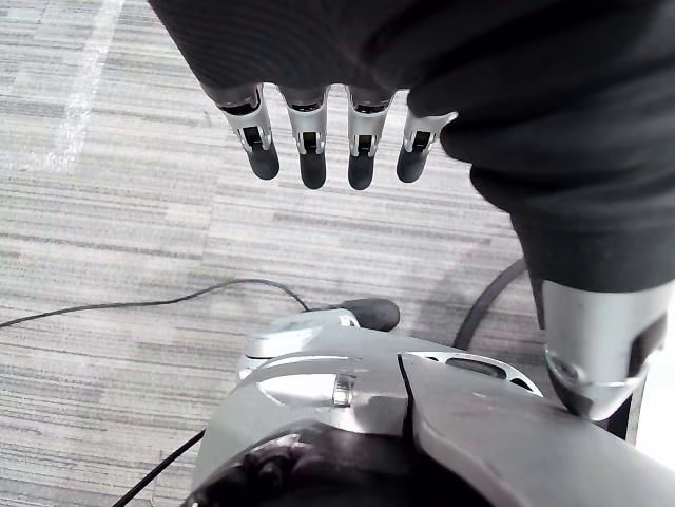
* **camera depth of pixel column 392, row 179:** 64.9 centimeters
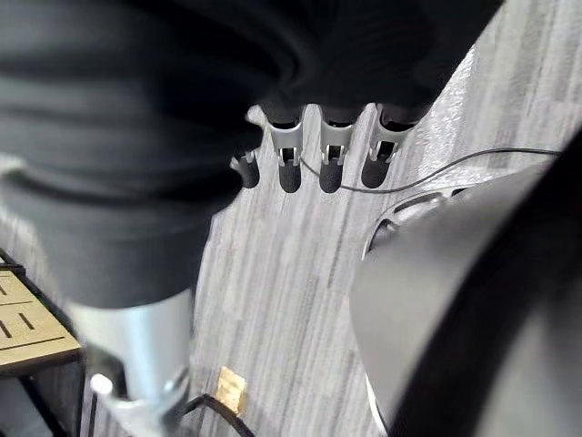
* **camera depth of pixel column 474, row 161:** 52.7 centimeters
